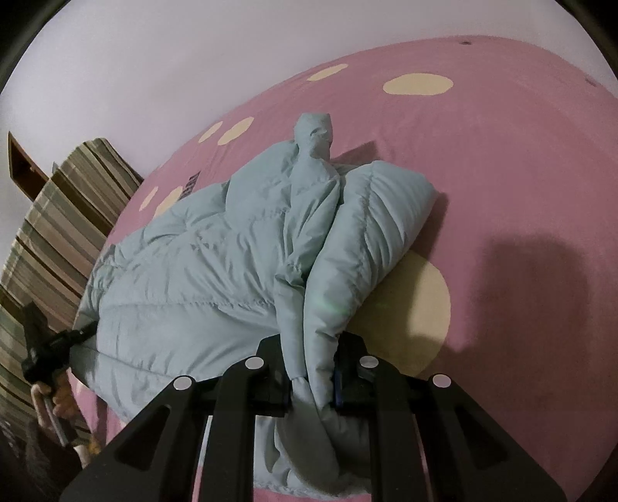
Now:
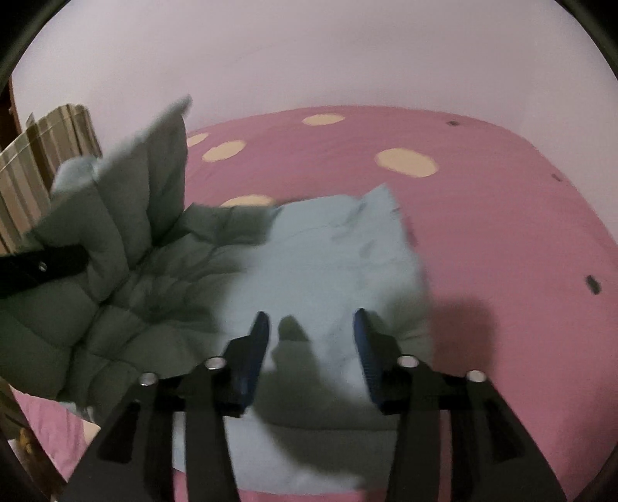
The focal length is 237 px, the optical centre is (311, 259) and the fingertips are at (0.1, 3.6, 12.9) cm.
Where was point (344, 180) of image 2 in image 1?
[347, 119]
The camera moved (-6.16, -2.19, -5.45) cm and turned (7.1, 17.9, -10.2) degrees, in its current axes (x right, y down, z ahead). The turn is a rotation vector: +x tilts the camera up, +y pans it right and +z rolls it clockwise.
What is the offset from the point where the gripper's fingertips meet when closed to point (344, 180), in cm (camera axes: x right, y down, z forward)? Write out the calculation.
Match in image 1: (347, 119)
Lens distortion: too large to triangulate
Depth by eye ~ 34.0 cm
Right of the camera ~ 5.0 cm
Down from the camera ~ -11.8 cm
From the fingertips = (right, down, depth) - fingertips = (5.0, -11.8, 34.0) - (0.1, 3.6, 12.9) = (4.9, -15.4, 21.1) cm
Would the fingertips close on that exact spot? no
